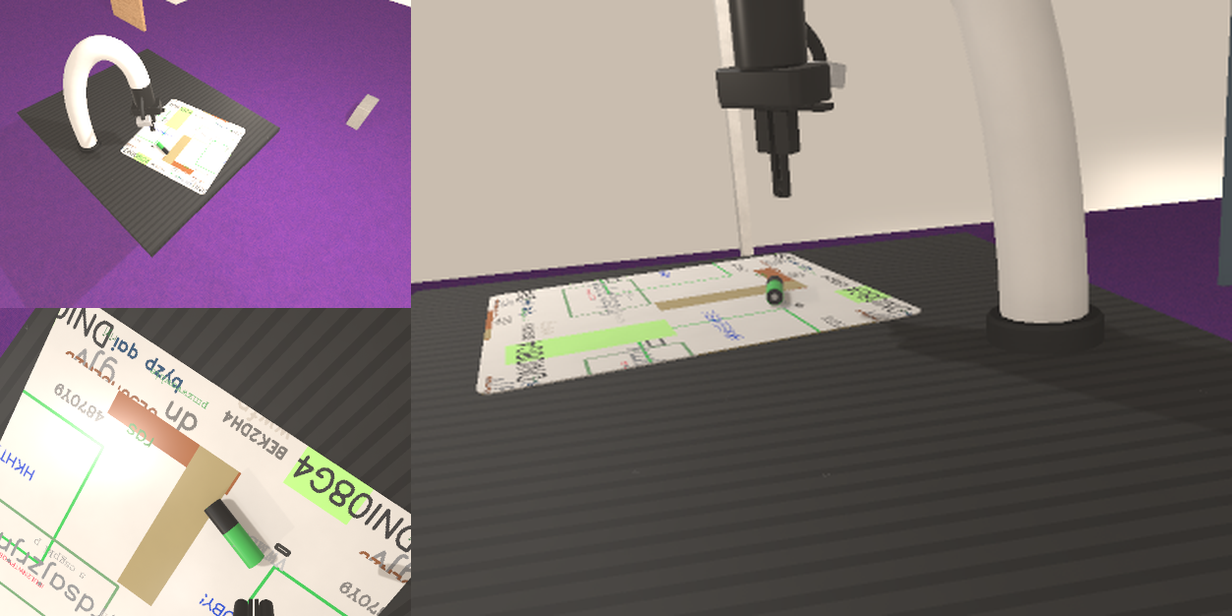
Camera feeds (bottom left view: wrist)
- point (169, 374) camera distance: 23 centimeters
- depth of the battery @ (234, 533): 19 centimeters
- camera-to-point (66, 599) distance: 26 centimeters
